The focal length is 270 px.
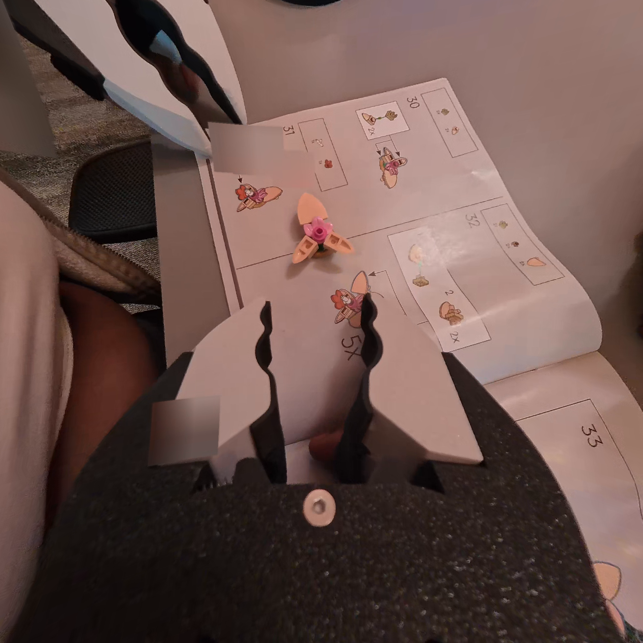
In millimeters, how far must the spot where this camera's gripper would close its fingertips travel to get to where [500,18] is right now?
264

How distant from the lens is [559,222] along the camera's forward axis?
0.16 metres

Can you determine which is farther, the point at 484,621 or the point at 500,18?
the point at 500,18

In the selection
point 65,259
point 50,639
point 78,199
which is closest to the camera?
point 50,639

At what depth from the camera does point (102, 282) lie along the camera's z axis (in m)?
0.23

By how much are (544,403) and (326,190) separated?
0.16m

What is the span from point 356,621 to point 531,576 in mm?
28

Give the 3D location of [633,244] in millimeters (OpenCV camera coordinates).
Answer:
(177, -44, 153)

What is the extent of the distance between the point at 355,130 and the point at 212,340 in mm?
168

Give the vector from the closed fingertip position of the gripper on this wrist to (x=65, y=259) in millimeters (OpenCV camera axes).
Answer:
(-186, -36, 55)

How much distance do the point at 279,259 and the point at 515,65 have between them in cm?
22.1

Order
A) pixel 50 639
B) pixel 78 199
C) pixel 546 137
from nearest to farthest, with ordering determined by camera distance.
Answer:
pixel 50 639
pixel 546 137
pixel 78 199

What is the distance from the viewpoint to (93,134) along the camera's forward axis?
107.9 cm

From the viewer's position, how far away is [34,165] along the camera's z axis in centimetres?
104.6

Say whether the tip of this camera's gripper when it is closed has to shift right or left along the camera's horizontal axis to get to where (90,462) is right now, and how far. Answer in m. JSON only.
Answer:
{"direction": "left", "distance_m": 0.049}

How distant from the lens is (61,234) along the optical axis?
0.20 meters

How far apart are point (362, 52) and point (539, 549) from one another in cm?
28.0

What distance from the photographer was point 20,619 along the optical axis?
0.04 meters

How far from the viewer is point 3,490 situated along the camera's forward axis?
0.329 ft

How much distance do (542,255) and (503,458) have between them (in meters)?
0.14

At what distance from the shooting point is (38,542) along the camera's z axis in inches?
4.35

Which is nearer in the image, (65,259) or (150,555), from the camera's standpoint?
(150,555)

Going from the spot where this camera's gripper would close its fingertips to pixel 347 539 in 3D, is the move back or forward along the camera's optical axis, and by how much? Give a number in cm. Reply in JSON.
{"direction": "back", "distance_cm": 9.8}

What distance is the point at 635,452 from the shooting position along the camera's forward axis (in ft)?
0.40

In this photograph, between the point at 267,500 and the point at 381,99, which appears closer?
the point at 267,500

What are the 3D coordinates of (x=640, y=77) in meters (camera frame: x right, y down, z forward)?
(0.220, -0.168, 0.186)

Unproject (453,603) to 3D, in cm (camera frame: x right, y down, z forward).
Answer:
(1.9, 4.1, 3.9)
